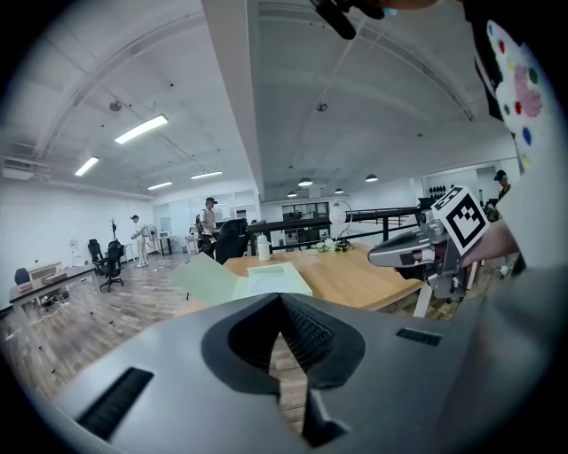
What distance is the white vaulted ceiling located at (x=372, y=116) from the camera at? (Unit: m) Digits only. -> 2.55
